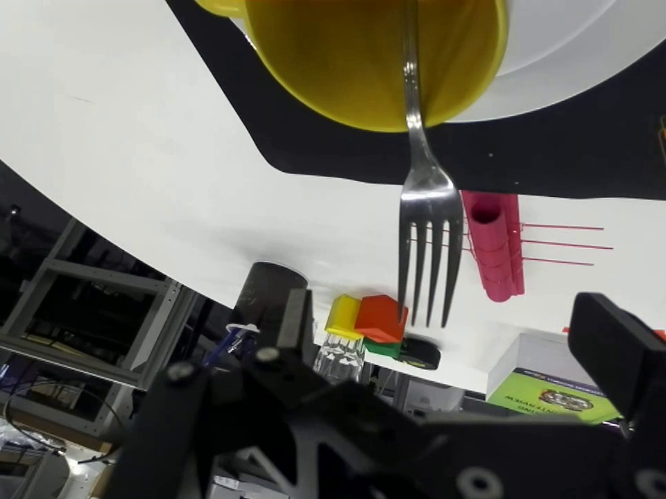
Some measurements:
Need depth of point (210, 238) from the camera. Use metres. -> 0.658
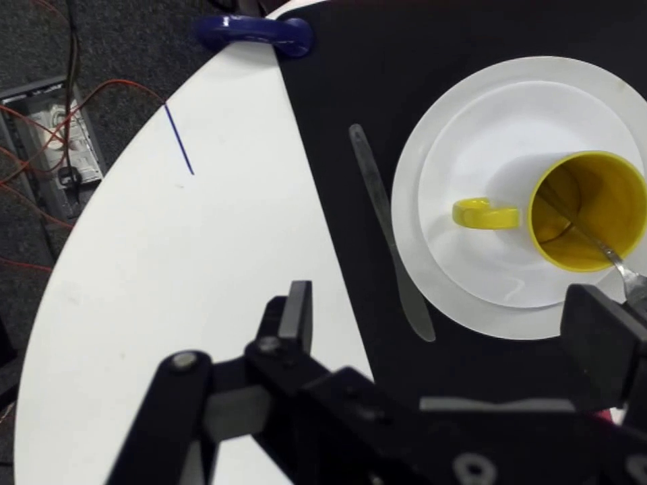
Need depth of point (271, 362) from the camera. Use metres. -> 0.109
